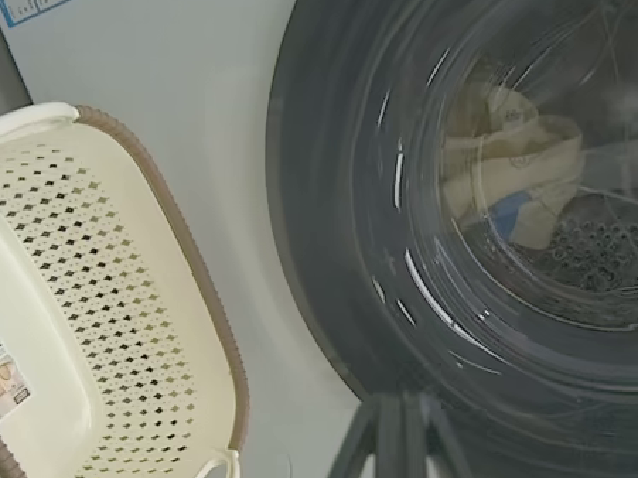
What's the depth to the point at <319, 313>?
Approximately 50.1 cm.
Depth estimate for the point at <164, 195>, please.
Approximately 52.9 cm.
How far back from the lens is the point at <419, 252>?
Approximately 49.6 cm.
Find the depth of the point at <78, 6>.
Approximately 53.9 cm.
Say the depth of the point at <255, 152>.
Approximately 51.8 cm.
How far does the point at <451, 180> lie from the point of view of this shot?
Approximately 54.4 cm.
